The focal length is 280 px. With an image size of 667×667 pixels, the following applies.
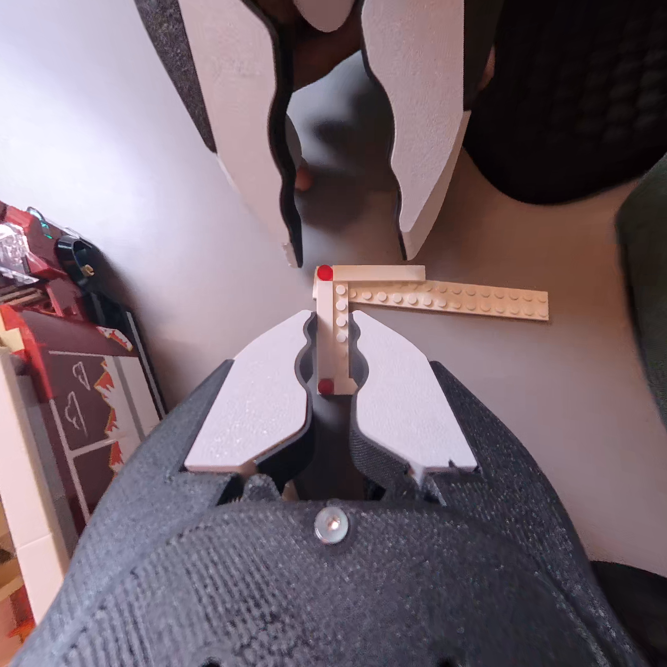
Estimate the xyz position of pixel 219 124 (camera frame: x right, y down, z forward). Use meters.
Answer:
(-0.040, -0.073, 0.097)

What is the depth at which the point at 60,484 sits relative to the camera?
74mm

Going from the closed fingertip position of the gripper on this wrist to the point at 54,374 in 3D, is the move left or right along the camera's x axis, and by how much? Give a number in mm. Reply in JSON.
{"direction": "left", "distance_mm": 84}

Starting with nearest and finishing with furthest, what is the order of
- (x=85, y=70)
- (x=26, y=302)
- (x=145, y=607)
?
(x=145, y=607), (x=26, y=302), (x=85, y=70)

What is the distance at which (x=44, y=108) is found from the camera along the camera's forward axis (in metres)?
0.151

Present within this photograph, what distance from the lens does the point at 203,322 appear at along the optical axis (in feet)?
0.470

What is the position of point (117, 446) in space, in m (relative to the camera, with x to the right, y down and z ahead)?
(-0.075, 0.039, 0.097)

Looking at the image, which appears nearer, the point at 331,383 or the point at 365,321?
the point at 365,321

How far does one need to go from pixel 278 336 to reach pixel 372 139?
136mm

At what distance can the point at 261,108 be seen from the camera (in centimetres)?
9.3

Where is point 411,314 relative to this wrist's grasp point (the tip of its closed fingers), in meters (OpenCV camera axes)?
(0.043, -0.001, 0.008)

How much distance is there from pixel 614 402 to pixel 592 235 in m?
0.098

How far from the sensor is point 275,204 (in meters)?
0.113

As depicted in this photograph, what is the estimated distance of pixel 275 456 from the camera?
6.7 centimetres

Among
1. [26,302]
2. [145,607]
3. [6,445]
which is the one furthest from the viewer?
[26,302]

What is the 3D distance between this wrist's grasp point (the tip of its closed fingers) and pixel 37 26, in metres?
0.233

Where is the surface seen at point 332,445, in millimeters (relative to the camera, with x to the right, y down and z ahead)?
(0, 56, 140)

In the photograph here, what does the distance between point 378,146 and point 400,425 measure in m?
0.162

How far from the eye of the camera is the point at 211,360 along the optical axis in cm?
14.1

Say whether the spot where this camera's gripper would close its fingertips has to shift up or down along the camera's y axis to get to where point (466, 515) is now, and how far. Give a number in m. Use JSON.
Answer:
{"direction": "down", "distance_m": 0.045}

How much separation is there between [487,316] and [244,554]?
15.5 centimetres

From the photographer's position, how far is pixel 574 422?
0.151 m

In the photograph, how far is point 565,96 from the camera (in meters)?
0.156

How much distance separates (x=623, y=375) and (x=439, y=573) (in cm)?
18.4

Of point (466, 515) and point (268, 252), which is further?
point (268, 252)

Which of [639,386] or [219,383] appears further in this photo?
[639,386]

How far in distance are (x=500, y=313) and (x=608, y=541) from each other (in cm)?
12.8
